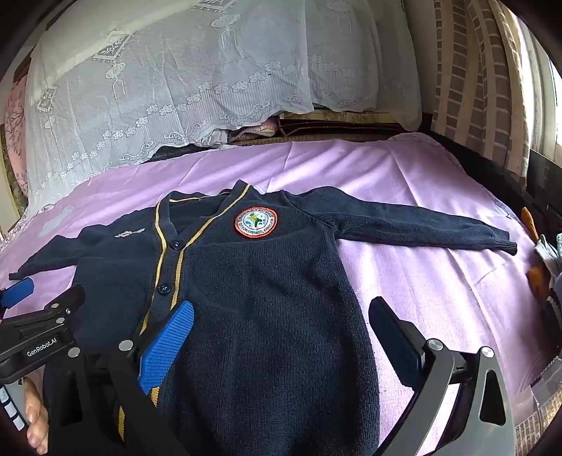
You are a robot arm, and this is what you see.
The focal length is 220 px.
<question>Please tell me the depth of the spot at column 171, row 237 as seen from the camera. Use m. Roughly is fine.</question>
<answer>Roughly 0.24 m</answer>
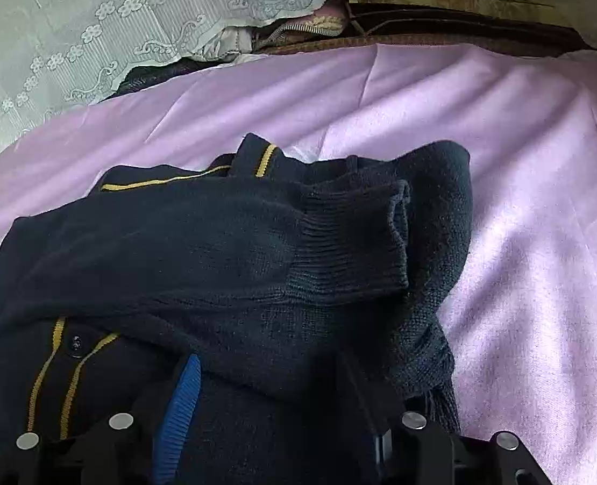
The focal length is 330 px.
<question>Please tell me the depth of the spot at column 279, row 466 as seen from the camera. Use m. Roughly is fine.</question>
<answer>Roughly 0.09 m</answer>
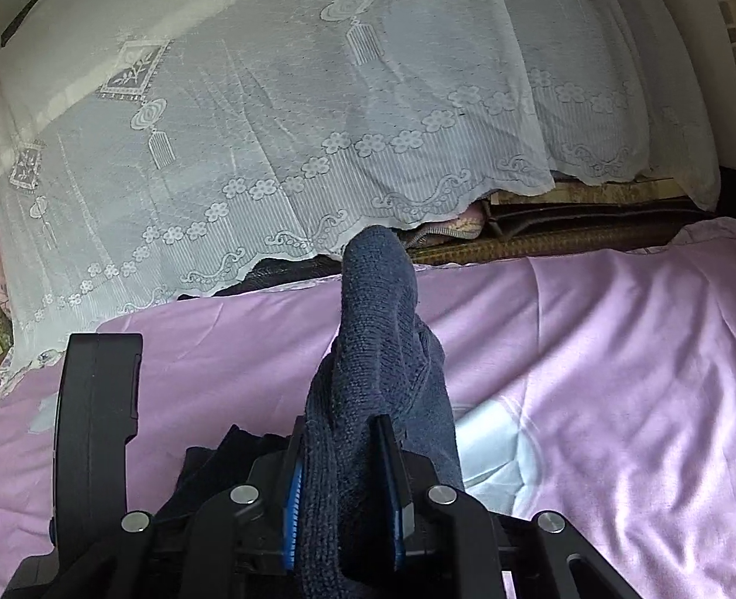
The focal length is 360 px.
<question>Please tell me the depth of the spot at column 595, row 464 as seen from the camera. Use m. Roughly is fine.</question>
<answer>Roughly 0.20 m</answer>
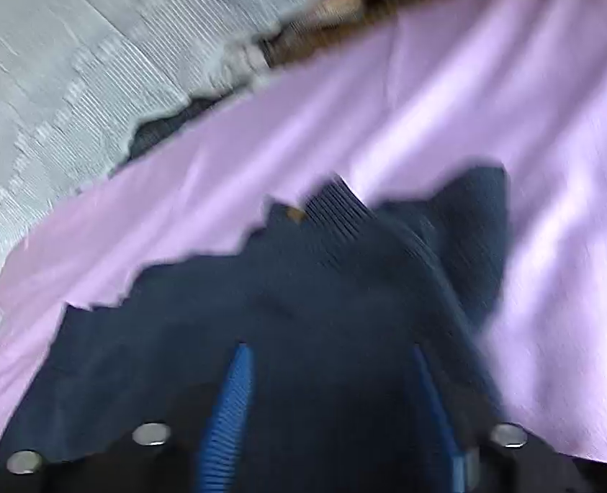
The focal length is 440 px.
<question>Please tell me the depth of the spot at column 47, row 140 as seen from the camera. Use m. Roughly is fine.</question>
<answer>Roughly 0.74 m</answer>
